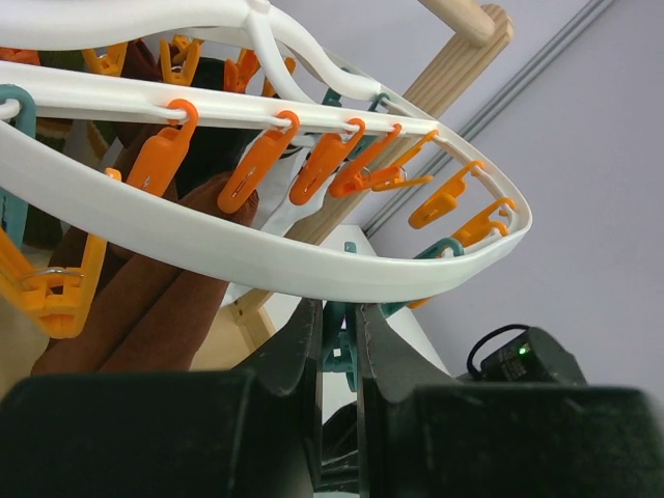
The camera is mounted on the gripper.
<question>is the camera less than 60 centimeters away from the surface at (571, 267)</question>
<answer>no</answer>
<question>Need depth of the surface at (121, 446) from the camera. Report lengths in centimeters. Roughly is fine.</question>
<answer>About 3 centimeters from the camera.</answer>
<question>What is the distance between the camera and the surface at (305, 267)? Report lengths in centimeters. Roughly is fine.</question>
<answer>It's about 11 centimeters away.</answer>
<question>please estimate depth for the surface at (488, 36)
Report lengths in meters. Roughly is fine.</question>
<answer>I'd say 0.38 meters.</answer>
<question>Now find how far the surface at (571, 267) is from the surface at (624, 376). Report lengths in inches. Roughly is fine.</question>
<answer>9 inches</answer>
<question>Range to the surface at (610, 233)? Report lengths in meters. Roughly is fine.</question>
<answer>Roughly 0.82 meters.</answer>
